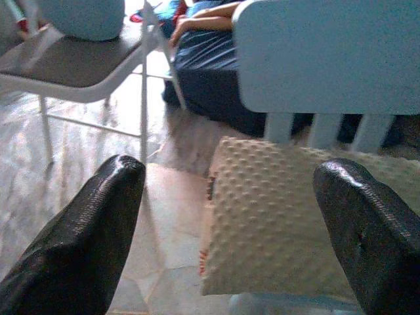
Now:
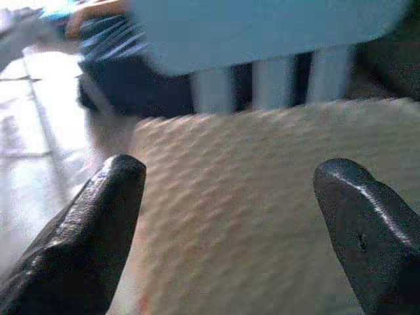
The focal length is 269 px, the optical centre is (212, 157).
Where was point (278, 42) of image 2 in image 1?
[334, 104]
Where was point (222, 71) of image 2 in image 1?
[288, 114]
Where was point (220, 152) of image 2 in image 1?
[274, 172]
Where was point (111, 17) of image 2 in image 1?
[207, 33]
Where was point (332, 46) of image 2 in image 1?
[376, 114]
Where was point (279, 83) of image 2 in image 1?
[330, 131]
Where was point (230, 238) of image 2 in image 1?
[268, 228]
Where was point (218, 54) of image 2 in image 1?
[288, 105]
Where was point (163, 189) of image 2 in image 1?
[231, 187]
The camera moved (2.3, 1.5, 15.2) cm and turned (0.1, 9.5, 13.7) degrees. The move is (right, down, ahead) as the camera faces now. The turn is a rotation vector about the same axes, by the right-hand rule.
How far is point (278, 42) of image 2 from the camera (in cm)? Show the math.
Match in image 1: (334, 104)
Lens distortion: small
Without the rotation = (334, 104) rotated by (-0.1, -9.5, -13.7) degrees = (269, 87)
Shift in y = 87 - 42 = 45 px
Pixels from centre = 87 - 157 = -70 px
Depth = (focal length * move down - pixels from centre * move ahead) / shift = (269 * 1.5 - (-70) * 15.2) / 45 = (403.5 - (-1064)) / 45 = 1467.5 / 45 = 32.6 cm
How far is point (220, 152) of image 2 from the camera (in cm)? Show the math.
Match in image 1: (274, 172)
Lens distortion: small
Without the rotation = (274, 172) rotated by (-0.1, -9.5, -13.7) degrees = (231, 163)
Shift in x = 231 - 220 = 11 px
Pixels from centre = 231 - 212 = 19 px
Depth = (focal length * move right - pixels from centre * move ahead) / shift = (269 * 2.3 - 19 * 15.2) / 11 = (618.7 - 288.8) / 11 = 329.9 / 11 = 30.0 cm
